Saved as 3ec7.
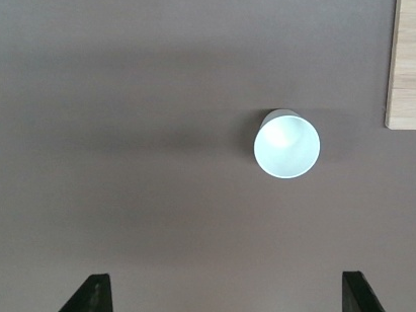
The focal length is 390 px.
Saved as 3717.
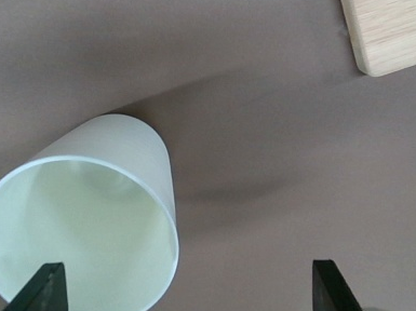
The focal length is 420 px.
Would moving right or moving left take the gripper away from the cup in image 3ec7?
left
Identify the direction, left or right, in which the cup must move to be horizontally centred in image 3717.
right
